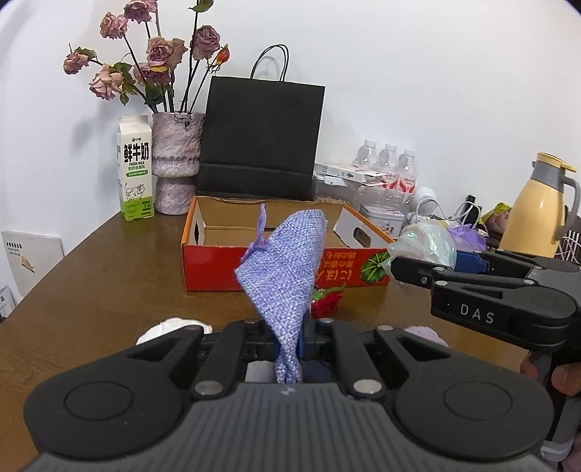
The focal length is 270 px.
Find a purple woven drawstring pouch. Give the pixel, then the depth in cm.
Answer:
(285,268), 12.6 cm

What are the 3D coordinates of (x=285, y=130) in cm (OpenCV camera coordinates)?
(-0.8, -23.9, 54.8)

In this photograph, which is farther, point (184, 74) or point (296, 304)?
point (184, 74)

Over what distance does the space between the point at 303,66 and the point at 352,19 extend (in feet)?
0.679

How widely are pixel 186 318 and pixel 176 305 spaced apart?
31 mm

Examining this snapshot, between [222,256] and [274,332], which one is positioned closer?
[274,332]

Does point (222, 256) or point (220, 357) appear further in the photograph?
point (222, 256)

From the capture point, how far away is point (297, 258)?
5.15 inches

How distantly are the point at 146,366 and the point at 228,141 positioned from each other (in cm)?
55.8

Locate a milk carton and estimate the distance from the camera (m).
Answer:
(135, 170), 0.505 m

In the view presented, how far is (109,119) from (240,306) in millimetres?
658

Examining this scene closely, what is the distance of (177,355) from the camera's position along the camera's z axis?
0.235 ft

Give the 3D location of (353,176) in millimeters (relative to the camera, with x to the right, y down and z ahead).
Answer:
(141, -144, 574)

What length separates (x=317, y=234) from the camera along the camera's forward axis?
0.146 m

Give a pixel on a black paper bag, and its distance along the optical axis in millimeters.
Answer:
(261, 141), 556 millimeters

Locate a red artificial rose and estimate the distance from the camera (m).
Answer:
(326,301), 0.309 m

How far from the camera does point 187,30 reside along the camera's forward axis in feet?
1.656

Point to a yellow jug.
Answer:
(537, 210)

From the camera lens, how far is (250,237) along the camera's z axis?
1.756ft

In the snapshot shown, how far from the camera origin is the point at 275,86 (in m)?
0.512

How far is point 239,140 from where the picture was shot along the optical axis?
1.809 ft

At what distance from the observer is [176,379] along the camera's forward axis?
0.212ft
